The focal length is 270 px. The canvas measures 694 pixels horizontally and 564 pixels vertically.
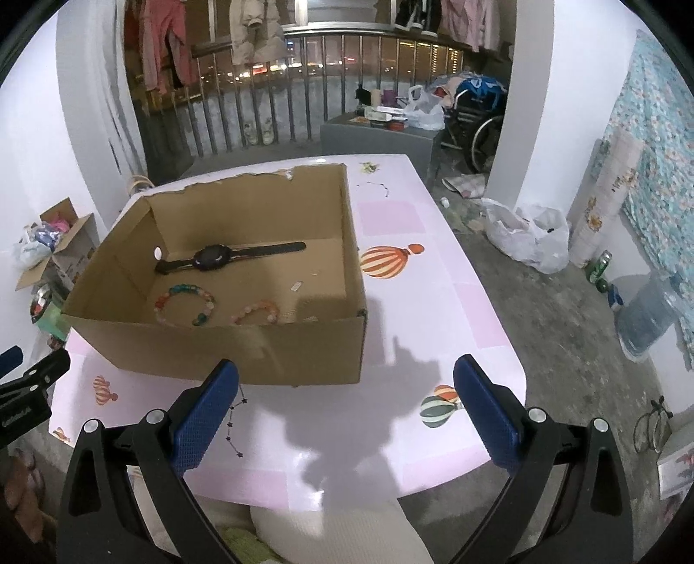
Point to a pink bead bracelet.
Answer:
(258, 312)

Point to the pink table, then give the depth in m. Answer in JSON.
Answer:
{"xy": [416, 312], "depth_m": 0.295}

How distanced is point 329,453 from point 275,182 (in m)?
0.306

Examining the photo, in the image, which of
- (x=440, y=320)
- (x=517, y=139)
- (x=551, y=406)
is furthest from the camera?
(x=517, y=139)

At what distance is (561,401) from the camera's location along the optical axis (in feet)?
2.038

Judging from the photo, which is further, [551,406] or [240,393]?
[551,406]

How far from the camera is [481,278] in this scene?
99.8 cm

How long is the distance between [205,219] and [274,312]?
182 millimetres

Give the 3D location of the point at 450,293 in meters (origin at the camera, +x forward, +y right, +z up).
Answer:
(0.314, 0.133, -0.006)

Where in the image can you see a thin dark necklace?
[230, 424]

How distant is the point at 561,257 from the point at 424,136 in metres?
0.830

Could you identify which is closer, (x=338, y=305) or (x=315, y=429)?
(x=315, y=429)

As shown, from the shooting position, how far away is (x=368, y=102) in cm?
136.4

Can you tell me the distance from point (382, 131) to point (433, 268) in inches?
37.48

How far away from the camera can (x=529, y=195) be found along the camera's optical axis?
102.7 cm

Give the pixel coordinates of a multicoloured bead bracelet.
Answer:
(186,303)

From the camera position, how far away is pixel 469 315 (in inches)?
11.44

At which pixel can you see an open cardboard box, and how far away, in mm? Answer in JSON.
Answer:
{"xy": [243, 351], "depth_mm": 181}

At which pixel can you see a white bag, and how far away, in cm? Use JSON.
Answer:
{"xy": [529, 236], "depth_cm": 98.1}

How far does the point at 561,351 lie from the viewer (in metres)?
0.746

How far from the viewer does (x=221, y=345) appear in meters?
0.173

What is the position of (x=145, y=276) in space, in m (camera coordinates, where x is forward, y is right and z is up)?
(0.313, -0.290, 0.016)

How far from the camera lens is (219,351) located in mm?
180
